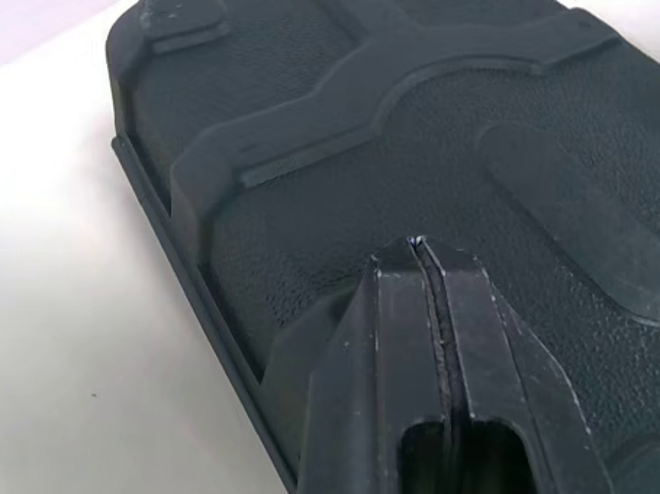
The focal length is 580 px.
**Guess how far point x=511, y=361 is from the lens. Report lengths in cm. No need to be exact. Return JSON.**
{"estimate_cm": 6}

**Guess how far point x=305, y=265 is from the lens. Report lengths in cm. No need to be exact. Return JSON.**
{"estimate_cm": 12}

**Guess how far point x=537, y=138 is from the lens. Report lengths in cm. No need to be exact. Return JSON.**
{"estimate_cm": 14}

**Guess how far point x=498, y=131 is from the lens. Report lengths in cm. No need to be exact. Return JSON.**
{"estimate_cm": 14}

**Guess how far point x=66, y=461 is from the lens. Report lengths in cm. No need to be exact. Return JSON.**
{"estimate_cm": 14}

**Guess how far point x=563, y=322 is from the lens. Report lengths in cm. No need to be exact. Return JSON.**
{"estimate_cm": 11}

